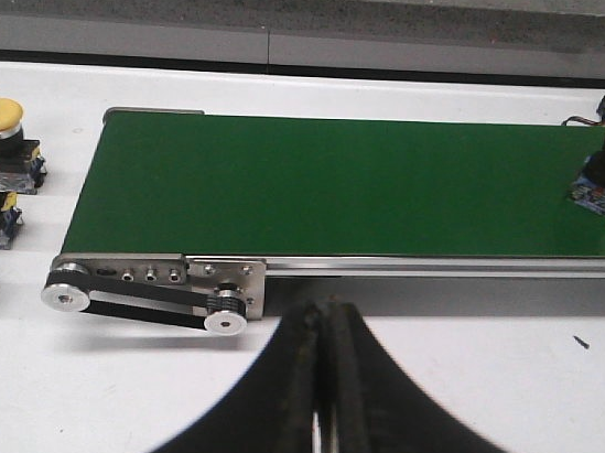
The image puts the spot at x=367, y=3 at a depth of five hundred fifty-nine millimetres.
The estimated depth of the spot at x=190, y=89 from the camera is five hundred ninety-two millimetres.
From the lens, the spot at x=602, y=94 is about six hundred forty millimetres away.
The estimated distance from the spot at x=190, y=89 to the spot at x=360, y=54 is one hundred ninety-five millimetres.
How much farther the spot at x=360, y=54 is than the spot at x=213, y=396 from the camera: two hundred fifty-three millimetres.
Measured in 3D, the distance from the spot at x=590, y=13 to the spot at x=602, y=94 is one hundred nine millimetres.
